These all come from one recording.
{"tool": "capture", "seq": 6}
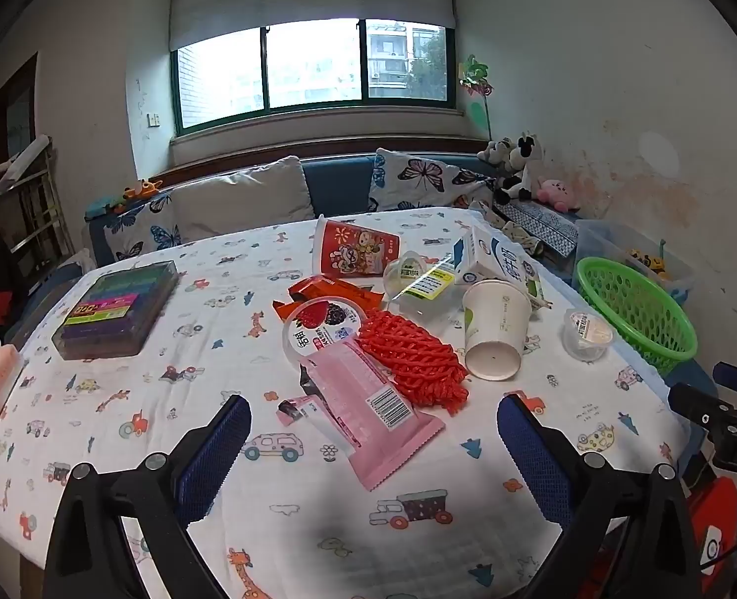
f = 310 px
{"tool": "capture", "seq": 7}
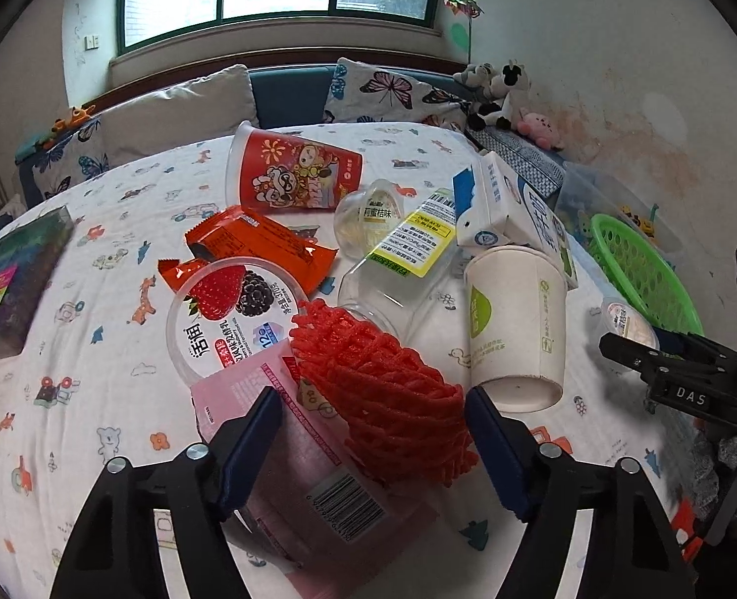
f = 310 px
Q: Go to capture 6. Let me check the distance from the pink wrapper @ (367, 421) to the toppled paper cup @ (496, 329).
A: 134 mm
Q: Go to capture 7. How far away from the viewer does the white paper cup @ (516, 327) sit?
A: 144 mm
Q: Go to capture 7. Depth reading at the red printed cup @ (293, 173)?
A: 237 mm
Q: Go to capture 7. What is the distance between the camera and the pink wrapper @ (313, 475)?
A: 106 mm
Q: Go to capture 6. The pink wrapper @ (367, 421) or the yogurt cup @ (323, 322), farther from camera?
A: the yogurt cup
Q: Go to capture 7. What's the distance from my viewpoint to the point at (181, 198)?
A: 294 mm
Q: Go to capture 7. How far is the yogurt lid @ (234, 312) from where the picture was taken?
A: 164 mm
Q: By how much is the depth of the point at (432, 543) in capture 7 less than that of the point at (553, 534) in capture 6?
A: 22 mm
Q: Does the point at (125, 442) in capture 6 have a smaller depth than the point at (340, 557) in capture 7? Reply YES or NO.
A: NO
